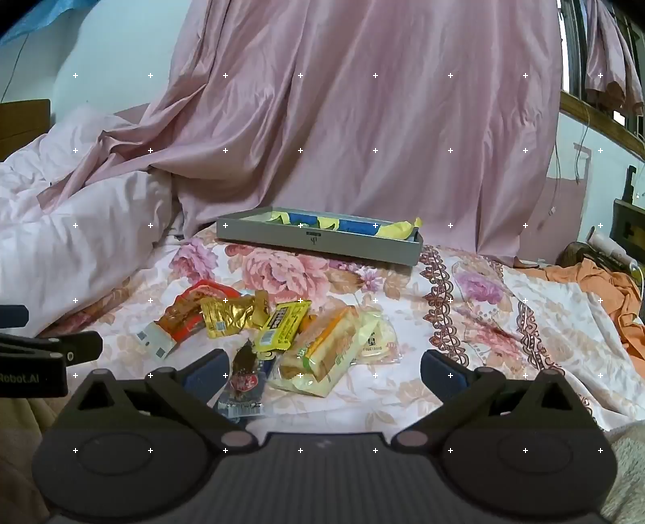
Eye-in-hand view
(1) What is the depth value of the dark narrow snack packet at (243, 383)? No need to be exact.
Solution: approx. 29 cm
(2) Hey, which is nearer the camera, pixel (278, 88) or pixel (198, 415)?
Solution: pixel (198, 415)
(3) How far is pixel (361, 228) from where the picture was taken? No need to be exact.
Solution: approx. 67 cm
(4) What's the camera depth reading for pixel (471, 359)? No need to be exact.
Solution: approx. 37 cm
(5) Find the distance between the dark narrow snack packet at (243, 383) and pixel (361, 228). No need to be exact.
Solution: approx. 47 cm
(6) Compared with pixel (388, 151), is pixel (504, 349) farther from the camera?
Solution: no
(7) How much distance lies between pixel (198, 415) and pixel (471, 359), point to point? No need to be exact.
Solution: approx. 39 cm
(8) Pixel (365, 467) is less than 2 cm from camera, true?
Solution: no
